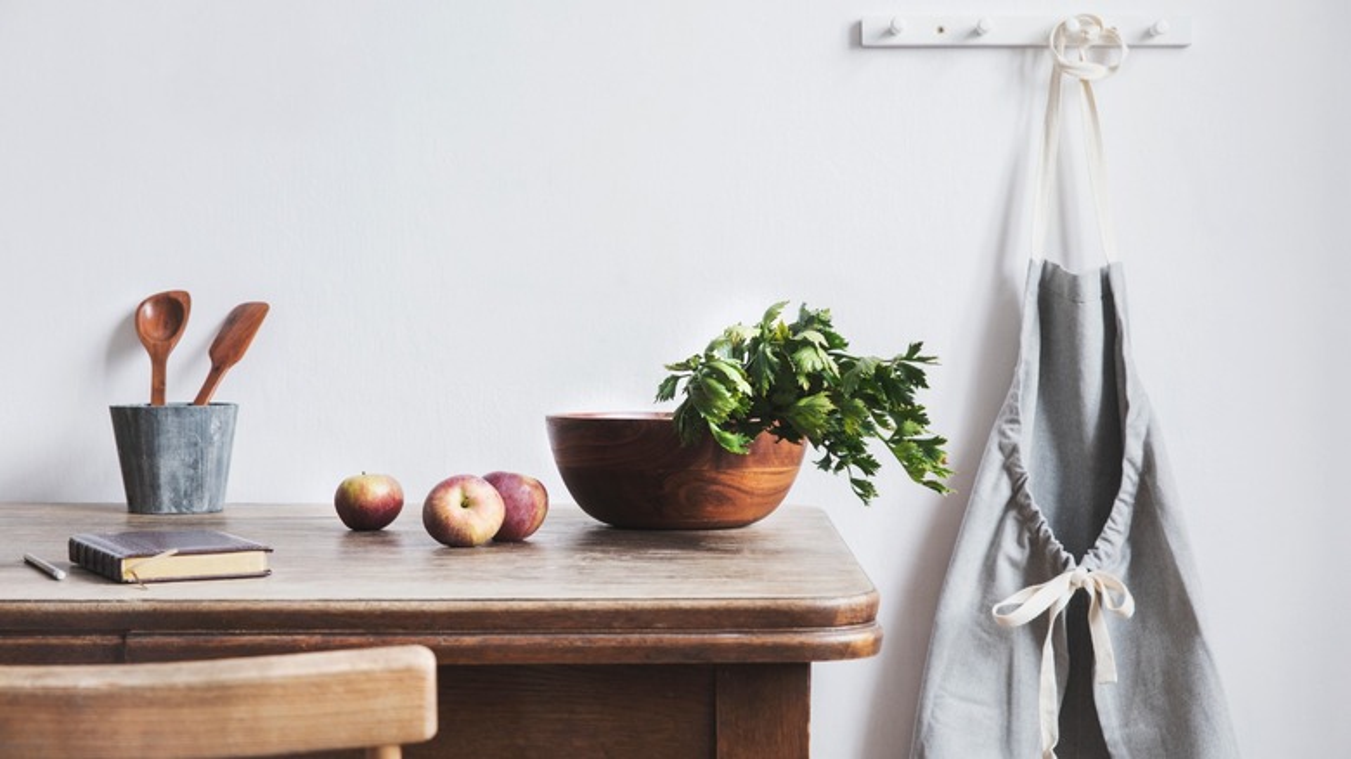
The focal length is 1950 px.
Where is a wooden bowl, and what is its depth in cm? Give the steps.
Position in the image: (667, 473)
Edge pixels: (555, 456), (787, 491)
Size in the image = √((787 - 555)² + (491 - 456)²) = 235 px
Real size ≈ 26.1 cm
Depth = focal length · real size / size in the image = 1950 · 26.1 / 235 = 216.6 cm
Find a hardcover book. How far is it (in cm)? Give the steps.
Position in the image: (168, 555)
Edge pixels: (70, 553), (267, 558)
Size in the image = √((267 - 70)² + (558 - 553)²) = 197 px
Real size ≈ 19.3 cm
Depth = focal length · real size / size in the image = 1950 · 19.3 / 197 = 191.0 cm
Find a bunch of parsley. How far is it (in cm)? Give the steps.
Position in the image: (809, 399)
Edge pixels: (667, 364), (944, 441)
Size in the image = √((944 - 667)² + (441 - 364)²) = 288 px
Real size ≈ 30.9 cm
Depth = focal length · real size / size in the image = 1950 · 30.9 / 288 = 209.2 cm
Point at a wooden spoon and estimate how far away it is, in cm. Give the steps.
Position in the image: (161, 333)
Edge pixels: (151, 404), (170, 290)
Size in the image = √((170 - 151)² + (404 - 290)²) = 116 px
Real size ≈ 15.3 cm
Depth = focal length · real size / size in the image = 1950 · 15.3 / 116 = 257.2 cm
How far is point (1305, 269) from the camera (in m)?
2.514
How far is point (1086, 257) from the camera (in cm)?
252.4
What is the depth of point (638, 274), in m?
2.561
